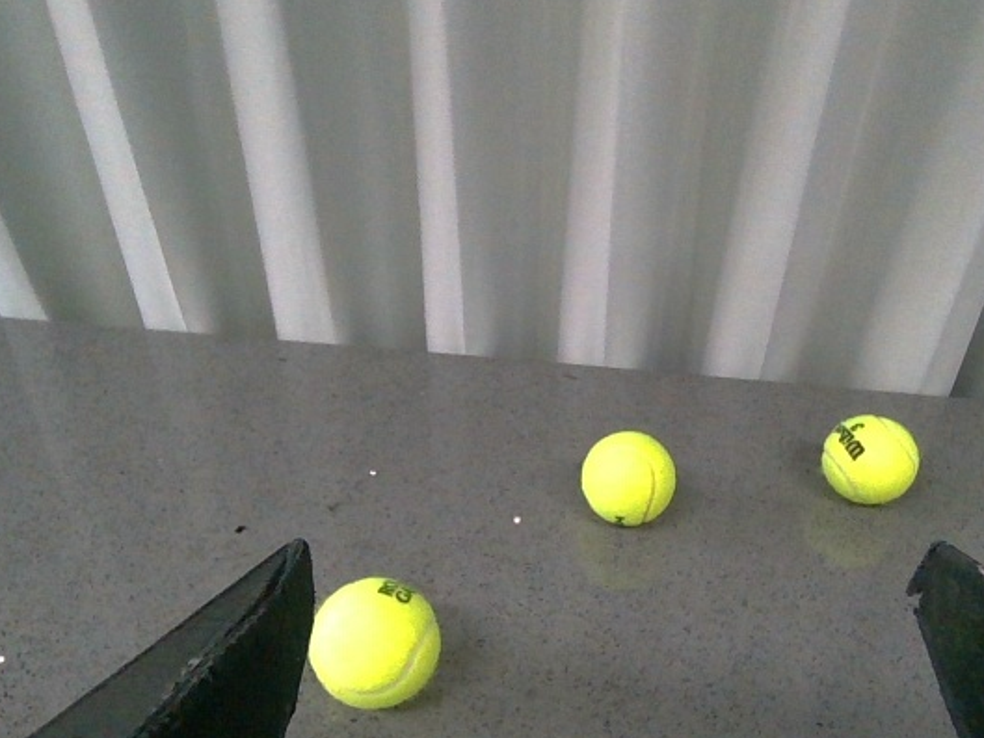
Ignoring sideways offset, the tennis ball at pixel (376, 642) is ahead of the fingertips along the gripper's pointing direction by 18.5 cm.
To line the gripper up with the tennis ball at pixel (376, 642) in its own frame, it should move 9.1 cm left and 21.0 cm down.
